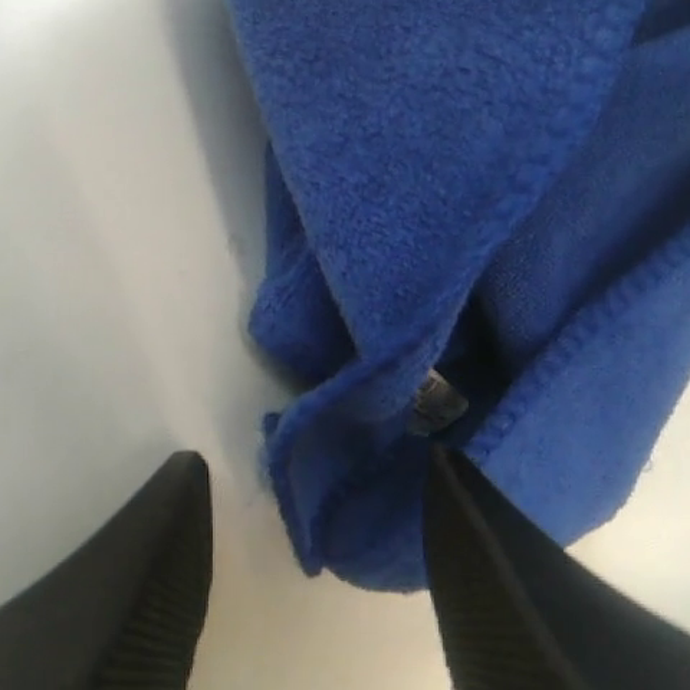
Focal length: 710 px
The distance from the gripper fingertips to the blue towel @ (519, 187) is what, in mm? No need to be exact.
60
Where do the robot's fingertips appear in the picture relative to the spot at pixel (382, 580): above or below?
above
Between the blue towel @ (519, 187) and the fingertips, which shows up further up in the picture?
the blue towel @ (519, 187)
